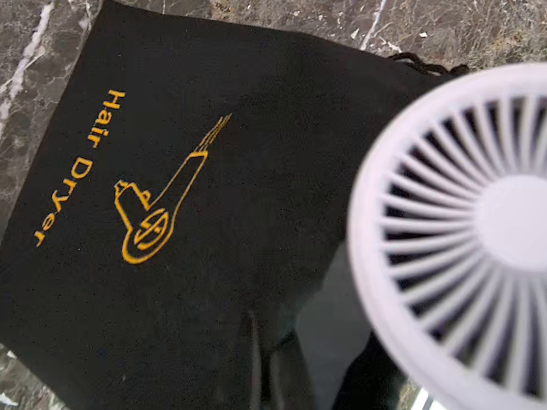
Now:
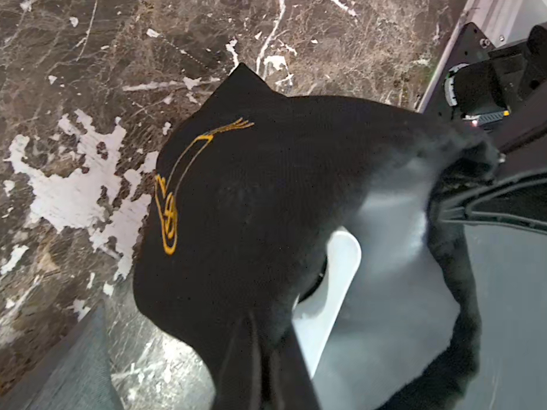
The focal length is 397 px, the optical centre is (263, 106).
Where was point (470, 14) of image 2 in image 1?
out of view
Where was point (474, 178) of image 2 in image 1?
moved
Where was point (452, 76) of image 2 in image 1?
out of view
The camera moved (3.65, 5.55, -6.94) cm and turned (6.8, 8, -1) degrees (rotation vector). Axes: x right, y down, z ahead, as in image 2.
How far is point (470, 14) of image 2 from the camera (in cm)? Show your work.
Same point in image 1: out of view, so can't triangulate
Depth ~ 57.5 cm
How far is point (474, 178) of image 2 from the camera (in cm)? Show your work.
Same point in image 1: it moved, so can't triangulate
Depth ~ 15.3 cm
